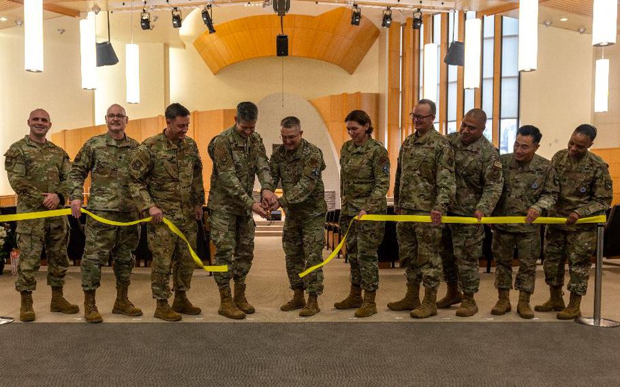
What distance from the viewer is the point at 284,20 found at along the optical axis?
552 inches

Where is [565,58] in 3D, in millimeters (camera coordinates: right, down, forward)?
(5843, -3073, 11828)

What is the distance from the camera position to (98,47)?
946cm

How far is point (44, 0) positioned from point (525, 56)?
7259 millimetres

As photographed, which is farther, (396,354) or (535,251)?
(535,251)

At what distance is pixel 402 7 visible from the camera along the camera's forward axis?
967cm

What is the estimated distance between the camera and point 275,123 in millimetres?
15477

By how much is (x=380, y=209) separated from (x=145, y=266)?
364cm

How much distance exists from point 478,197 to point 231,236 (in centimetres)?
196

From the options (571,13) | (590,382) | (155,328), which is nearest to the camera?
(590,382)

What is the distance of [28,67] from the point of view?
20.1 ft

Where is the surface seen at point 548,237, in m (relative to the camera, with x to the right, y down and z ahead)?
(1.93, 0.36, 4.20)

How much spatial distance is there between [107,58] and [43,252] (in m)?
4.59

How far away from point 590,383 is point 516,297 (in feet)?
6.83

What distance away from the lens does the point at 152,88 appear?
15484 millimetres

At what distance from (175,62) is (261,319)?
13.4 metres

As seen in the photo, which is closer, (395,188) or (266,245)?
(395,188)

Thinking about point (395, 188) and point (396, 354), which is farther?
point (395, 188)

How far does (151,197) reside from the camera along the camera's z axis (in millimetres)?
3838

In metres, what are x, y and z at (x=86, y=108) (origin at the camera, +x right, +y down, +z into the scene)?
(-6.13, -2.32, 14.19)

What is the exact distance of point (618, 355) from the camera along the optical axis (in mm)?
3141

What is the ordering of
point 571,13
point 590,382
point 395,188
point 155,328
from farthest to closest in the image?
point 571,13
point 395,188
point 155,328
point 590,382

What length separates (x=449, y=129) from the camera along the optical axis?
1427 centimetres
